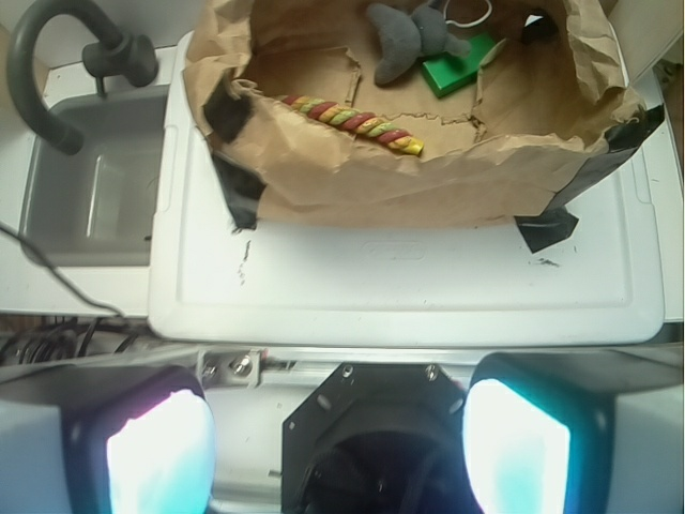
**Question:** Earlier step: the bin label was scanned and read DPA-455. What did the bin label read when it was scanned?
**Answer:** DPA-455

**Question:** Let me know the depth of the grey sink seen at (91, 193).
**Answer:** 346 mm.

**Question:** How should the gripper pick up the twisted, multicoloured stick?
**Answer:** Grip it gently around the middle and lift it clear of the paper edge.

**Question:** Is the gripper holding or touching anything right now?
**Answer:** No, it looks empty.

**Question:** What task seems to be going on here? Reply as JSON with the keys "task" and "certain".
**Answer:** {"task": "picking items out of or putting items into an open brown paper container", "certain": false}

